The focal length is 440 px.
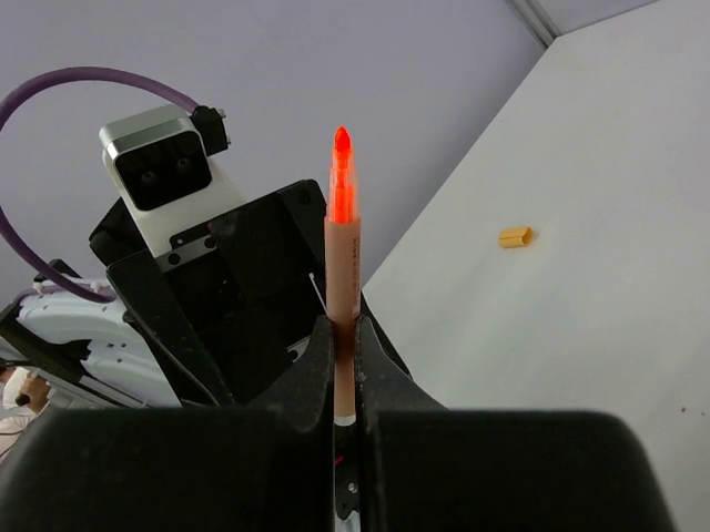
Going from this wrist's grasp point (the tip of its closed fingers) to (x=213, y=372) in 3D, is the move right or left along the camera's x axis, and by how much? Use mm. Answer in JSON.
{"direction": "left", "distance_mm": 58}

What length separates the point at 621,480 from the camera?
0.03 metres

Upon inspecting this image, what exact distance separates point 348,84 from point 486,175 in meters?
0.29

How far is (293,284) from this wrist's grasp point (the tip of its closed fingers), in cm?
9.6

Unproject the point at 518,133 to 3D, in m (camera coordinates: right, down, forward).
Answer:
(0.263, -0.212, 0.685)

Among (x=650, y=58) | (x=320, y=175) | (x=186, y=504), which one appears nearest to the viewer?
(x=186, y=504)

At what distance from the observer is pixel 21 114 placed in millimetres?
629

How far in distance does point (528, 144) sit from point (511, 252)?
21.2cm

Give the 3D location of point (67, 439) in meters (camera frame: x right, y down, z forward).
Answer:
(-0.022, 0.013, 0.033)

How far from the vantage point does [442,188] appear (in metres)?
0.78

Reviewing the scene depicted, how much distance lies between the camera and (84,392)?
55.8 cm

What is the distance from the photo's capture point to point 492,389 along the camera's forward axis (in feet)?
1.39

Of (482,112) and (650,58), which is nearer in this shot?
(650,58)

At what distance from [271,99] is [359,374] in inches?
28.19

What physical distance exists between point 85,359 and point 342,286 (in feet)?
1.57

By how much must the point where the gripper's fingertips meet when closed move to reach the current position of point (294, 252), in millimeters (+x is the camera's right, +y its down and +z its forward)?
(-30, -29, 86)

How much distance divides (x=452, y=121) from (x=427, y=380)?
0.54 m

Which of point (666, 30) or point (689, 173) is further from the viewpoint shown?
point (666, 30)

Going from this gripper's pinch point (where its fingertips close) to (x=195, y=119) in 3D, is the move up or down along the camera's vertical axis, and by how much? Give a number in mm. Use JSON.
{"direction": "up", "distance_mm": 92}

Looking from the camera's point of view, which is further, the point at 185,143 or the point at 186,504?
the point at 185,143

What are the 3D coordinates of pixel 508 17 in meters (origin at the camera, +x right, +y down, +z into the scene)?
(0.294, -0.473, 0.812)

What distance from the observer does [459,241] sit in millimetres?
634

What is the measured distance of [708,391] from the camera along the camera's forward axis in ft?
0.93

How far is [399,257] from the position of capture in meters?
0.75

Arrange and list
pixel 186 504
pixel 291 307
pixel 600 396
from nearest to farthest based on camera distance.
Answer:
1. pixel 186 504
2. pixel 291 307
3. pixel 600 396

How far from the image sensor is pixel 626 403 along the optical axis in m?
0.32

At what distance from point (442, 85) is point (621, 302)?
1.887ft
